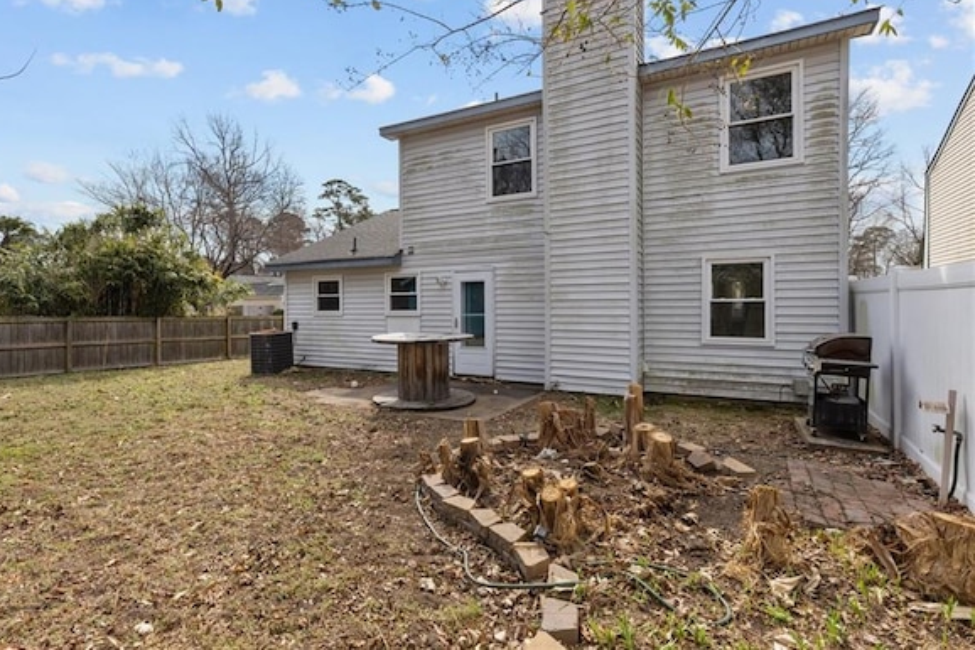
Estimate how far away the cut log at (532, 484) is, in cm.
321.2
